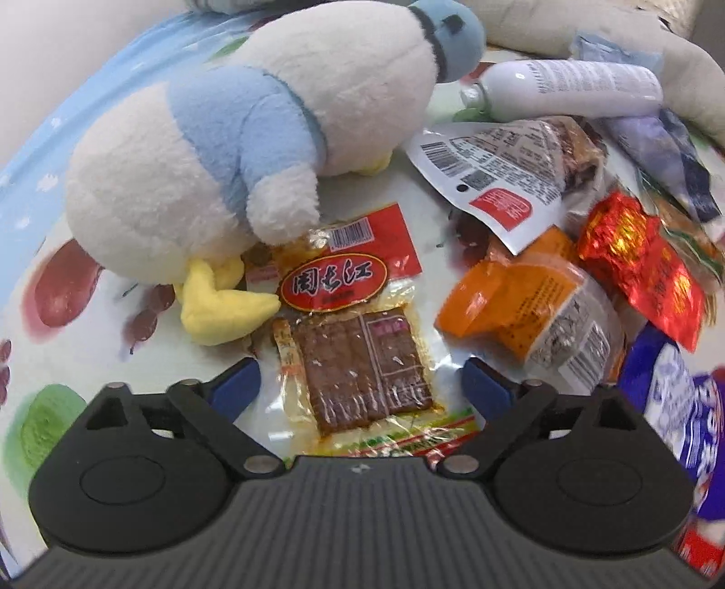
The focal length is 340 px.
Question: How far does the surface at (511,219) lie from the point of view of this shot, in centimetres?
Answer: It's about 16.7 centimetres away.

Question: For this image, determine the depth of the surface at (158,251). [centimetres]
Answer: About 11.3 centimetres.

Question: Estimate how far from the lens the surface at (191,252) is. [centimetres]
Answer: About 12.1 centimetres.

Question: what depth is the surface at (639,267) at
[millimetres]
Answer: Approximately 129 millimetres.

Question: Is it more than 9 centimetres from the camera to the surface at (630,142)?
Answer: yes

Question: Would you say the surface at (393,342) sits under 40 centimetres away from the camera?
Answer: yes

